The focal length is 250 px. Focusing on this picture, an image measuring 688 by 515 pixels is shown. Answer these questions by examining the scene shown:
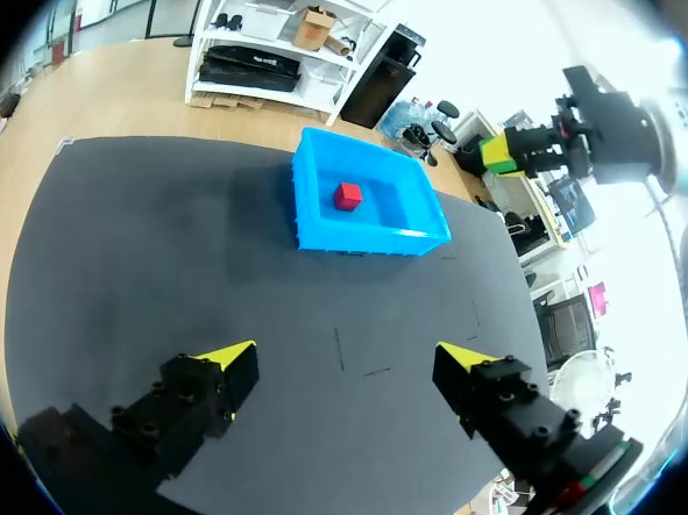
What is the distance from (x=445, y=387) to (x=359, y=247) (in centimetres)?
24.6

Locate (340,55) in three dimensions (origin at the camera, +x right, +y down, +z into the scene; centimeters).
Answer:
(-2.5, -133.8, 121.0)

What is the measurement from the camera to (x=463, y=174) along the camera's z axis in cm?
247.5

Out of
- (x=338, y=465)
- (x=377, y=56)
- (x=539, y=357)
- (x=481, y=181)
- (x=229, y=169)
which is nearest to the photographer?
(x=338, y=465)

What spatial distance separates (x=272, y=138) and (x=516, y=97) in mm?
2617

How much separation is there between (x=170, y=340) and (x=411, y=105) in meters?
2.255

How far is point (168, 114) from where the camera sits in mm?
1086

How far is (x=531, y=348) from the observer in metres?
0.494

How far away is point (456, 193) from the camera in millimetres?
2168

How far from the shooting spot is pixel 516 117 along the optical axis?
6.065 feet

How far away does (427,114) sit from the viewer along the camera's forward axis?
190.6 centimetres

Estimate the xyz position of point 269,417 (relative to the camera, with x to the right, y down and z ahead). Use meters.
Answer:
(-0.076, 0.164, 0.203)

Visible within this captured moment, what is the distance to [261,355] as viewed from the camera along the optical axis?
0.230 m

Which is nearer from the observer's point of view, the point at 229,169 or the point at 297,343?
the point at 297,343

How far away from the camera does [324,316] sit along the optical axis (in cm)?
28.2

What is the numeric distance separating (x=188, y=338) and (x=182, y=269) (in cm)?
7.6

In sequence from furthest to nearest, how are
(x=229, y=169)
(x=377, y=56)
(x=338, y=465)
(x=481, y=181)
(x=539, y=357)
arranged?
(x=481, y=181), (x=377, y=56), (x=539, y=357), (x=229, y=169), (x=338, y=465)

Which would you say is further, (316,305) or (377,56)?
(377,56)

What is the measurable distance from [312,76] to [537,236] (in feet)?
7.479

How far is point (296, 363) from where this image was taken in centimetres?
24.3

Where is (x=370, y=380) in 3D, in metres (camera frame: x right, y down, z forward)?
(0.032, 0.150, 0.271)

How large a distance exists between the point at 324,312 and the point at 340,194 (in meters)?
0.166

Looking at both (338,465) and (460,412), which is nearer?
(460,412)
